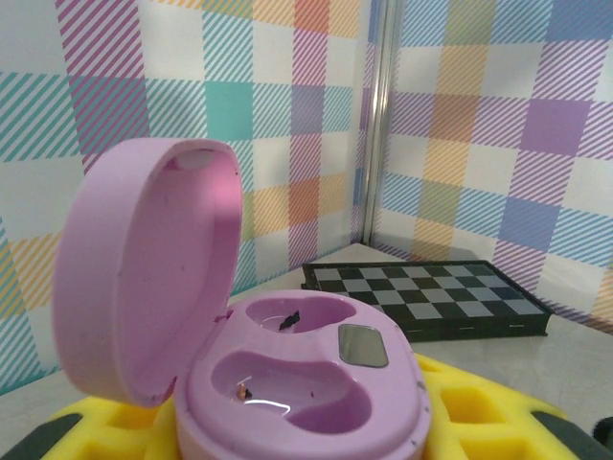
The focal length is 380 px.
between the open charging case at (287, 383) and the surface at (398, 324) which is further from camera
The surface at (398, 324)

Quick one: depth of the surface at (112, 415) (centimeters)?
6.4 cm

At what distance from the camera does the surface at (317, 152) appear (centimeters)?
75.2 cm

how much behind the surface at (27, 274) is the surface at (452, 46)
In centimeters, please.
28.3 cm

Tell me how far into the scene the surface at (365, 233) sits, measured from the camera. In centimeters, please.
93.0 cm

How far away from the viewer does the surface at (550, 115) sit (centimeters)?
63.5 cm

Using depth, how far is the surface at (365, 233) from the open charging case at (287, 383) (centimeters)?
87.9 cm

